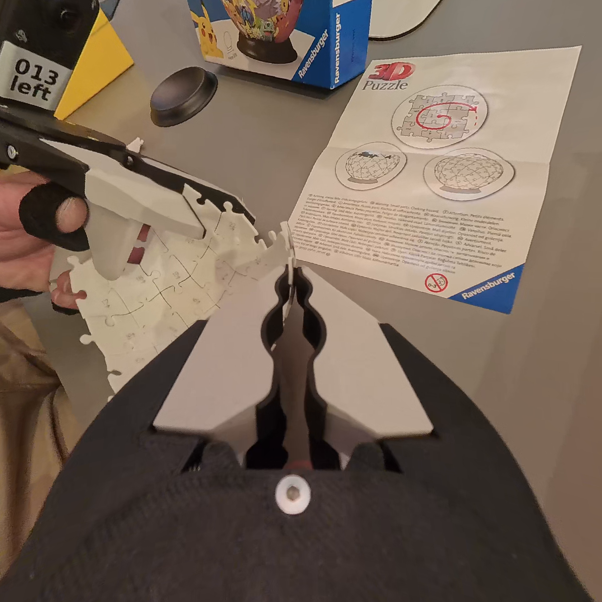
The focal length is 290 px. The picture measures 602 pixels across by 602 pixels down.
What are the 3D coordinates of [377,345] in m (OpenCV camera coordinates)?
(0.023, 0.013, 0.088)

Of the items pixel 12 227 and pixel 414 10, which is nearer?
pixel 12 227

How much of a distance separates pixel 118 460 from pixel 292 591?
0.040 m

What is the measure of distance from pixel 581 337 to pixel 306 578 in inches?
6.59

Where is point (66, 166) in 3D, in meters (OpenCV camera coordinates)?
(-0.107, -0.061, 0.127)

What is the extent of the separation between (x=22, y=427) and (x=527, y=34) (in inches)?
20.37

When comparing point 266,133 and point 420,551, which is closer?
point 420,551

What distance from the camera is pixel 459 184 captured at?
18.5 cm

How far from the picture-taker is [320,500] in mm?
50

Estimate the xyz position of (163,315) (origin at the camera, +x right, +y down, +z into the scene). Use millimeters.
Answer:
(-81, 8, 169)

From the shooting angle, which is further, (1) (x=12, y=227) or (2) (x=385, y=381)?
(1) (x=12, y=227)

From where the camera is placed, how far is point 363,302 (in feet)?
0.586

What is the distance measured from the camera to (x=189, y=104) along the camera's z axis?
311 millimetres

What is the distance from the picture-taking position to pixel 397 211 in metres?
0.194

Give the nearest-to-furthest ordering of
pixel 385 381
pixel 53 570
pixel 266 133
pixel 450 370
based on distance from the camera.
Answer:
pixel 53 570 < pixel 385 381 < pixel 450 370 < pixel 266 133

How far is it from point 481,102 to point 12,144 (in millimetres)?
284

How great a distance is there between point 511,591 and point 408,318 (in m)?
0.134

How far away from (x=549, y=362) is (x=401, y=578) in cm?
14.4

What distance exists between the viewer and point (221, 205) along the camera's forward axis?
0.668ft

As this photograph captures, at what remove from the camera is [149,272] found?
0.168 metres

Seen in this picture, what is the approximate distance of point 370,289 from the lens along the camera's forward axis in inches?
7.13

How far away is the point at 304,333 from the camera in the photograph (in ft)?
0.369

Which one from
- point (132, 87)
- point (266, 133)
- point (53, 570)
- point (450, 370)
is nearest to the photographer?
point (53, 570)
